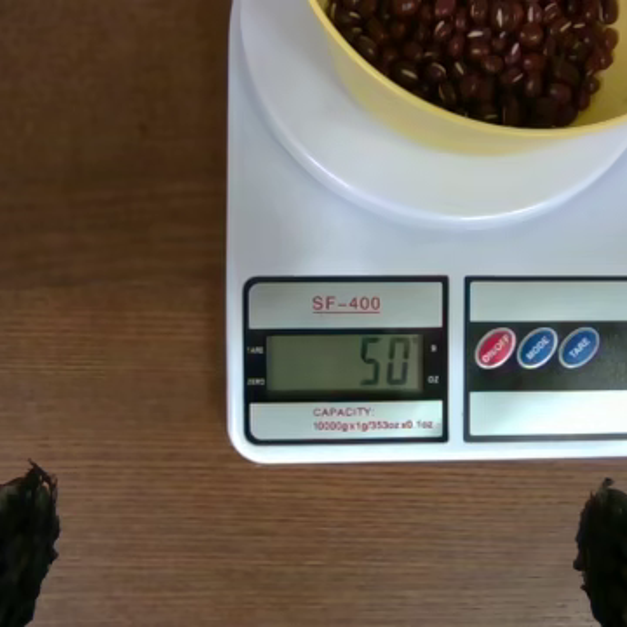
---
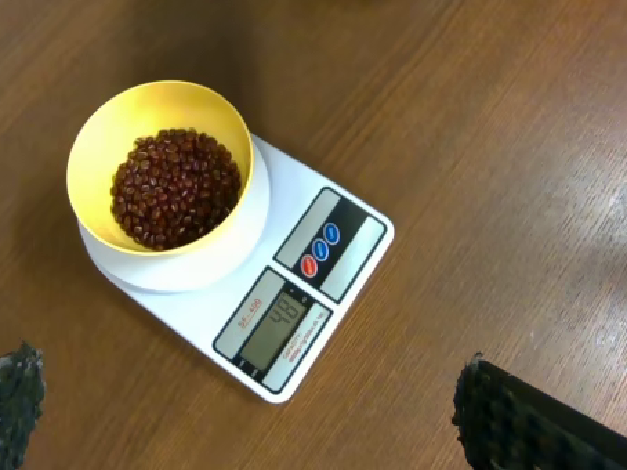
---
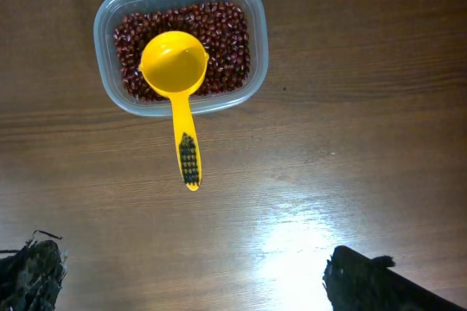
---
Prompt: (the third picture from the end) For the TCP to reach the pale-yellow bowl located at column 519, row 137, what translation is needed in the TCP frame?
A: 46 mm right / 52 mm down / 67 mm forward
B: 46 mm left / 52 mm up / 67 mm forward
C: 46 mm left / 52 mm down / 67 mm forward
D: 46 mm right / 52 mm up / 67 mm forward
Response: D

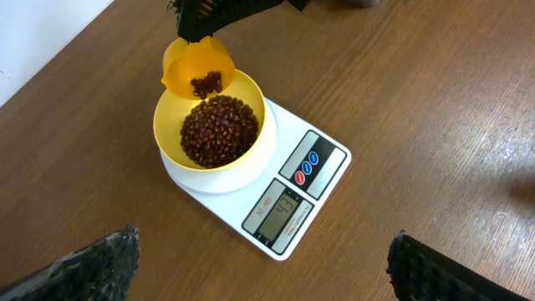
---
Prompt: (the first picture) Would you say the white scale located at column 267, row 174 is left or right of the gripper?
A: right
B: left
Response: B

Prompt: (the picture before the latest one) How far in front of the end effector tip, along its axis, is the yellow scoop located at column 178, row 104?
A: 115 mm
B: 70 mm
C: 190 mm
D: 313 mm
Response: C

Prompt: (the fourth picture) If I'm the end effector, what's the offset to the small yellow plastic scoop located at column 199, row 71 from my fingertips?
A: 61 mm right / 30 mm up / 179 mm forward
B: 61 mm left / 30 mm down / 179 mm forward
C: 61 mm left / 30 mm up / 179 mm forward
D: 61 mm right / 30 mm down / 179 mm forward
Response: C

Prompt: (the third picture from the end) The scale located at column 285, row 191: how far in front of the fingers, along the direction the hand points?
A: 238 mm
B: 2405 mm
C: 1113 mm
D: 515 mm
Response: A

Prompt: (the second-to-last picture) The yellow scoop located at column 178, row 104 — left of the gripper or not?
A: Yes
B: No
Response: A

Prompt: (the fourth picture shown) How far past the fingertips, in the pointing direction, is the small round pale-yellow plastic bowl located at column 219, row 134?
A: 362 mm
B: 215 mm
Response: B

